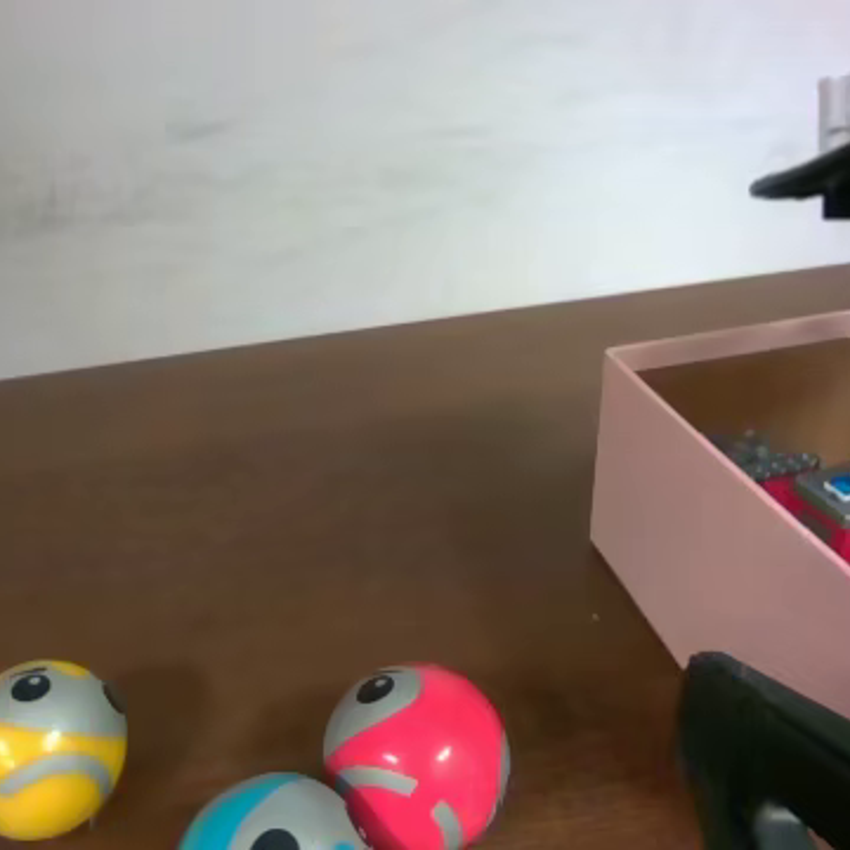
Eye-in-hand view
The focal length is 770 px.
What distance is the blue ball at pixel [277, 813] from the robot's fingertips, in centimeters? about 12.9 centimeters
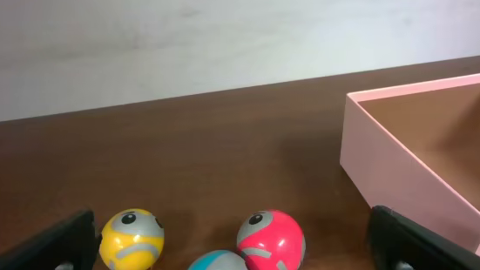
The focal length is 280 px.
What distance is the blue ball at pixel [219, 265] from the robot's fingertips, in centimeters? about 12.9 centimeters
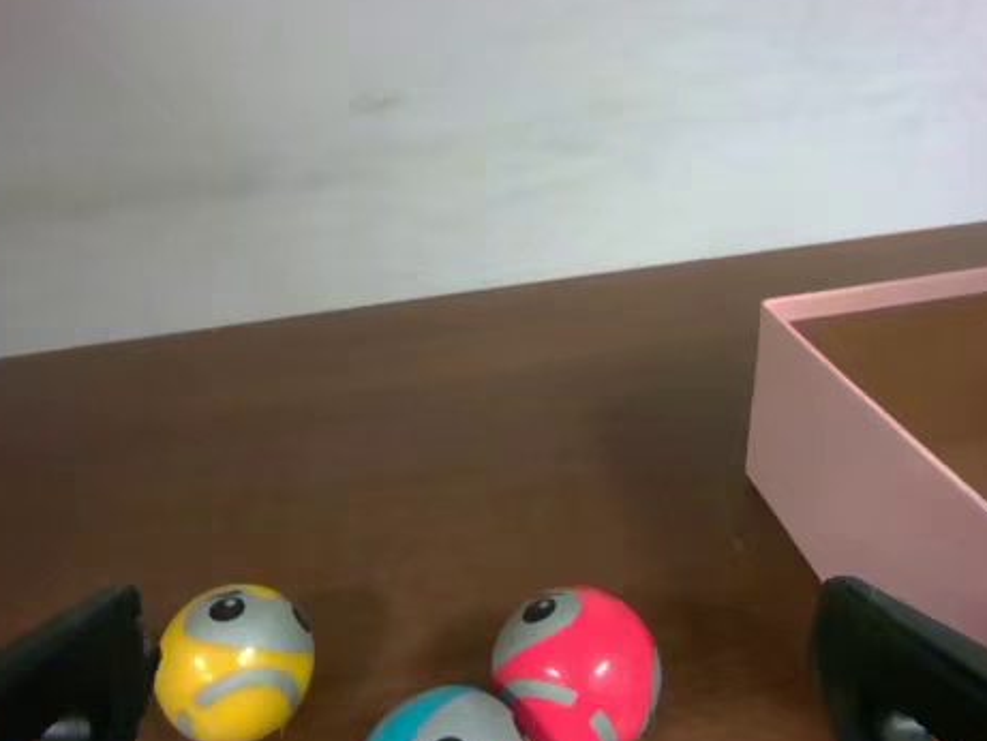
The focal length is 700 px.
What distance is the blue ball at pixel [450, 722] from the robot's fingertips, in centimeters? about 12.9 centimeters
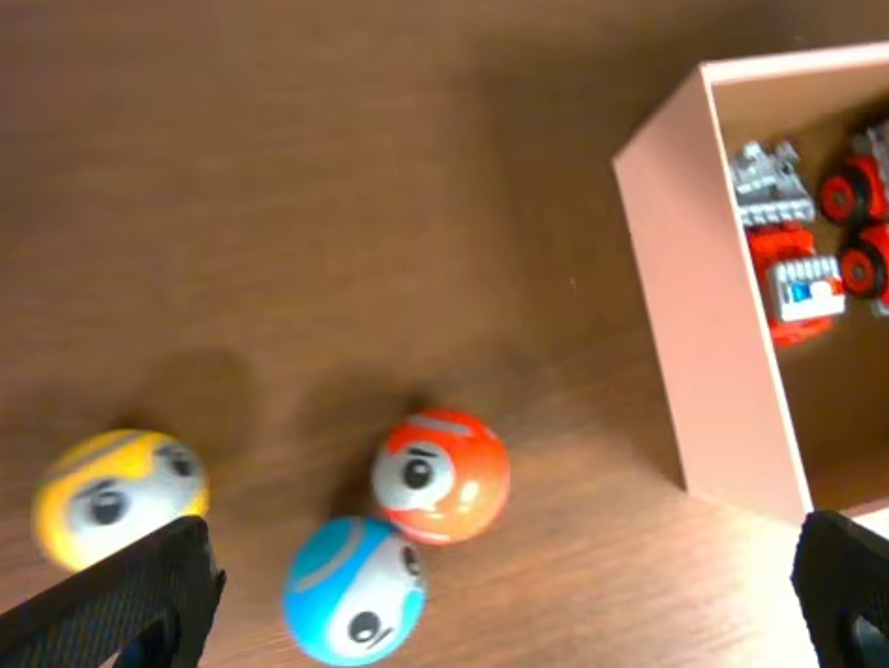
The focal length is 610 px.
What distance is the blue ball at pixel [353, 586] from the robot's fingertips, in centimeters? about 16.6 centimeters
